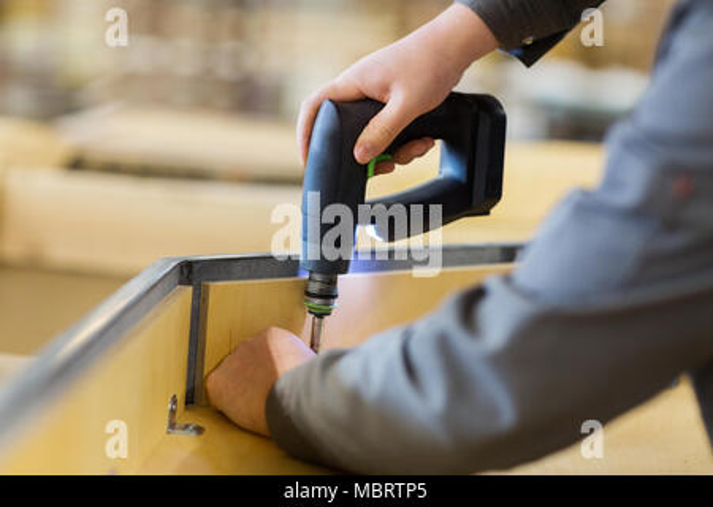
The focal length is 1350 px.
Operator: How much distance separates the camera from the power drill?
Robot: 1080 mm.
